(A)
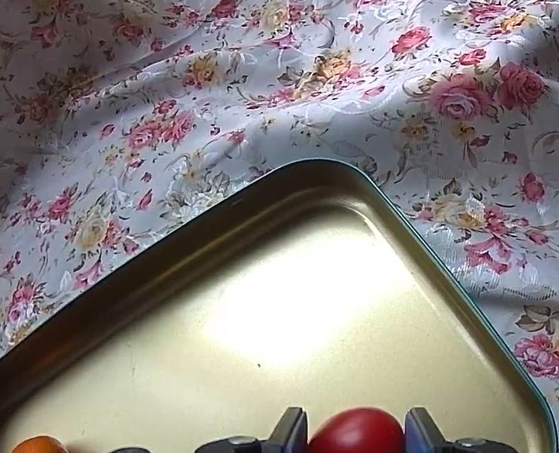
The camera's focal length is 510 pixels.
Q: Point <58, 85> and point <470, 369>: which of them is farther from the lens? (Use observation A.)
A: point <58, 85>
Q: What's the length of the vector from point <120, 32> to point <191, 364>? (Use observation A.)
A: 0.303 meters
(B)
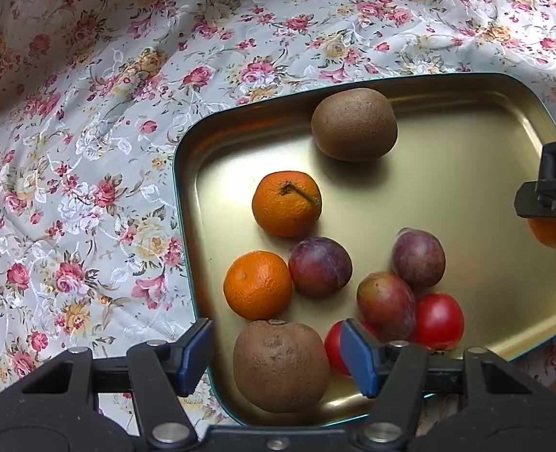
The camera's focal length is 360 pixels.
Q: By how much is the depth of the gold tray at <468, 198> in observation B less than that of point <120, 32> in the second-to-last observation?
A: 0.168 meters
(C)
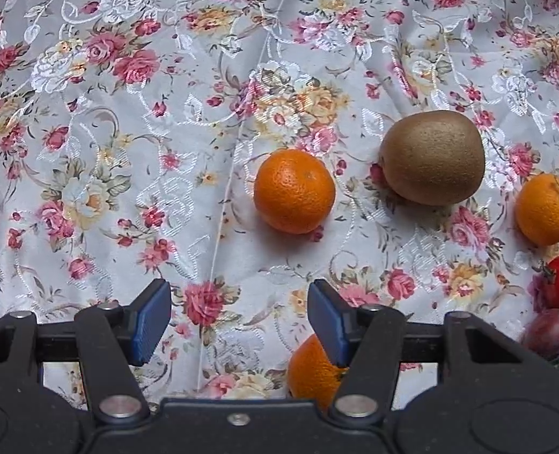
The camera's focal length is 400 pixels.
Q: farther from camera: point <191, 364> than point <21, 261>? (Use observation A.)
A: no
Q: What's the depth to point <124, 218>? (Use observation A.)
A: 0.330 meters
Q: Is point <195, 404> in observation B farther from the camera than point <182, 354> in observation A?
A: no
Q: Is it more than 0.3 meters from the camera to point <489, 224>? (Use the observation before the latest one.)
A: no
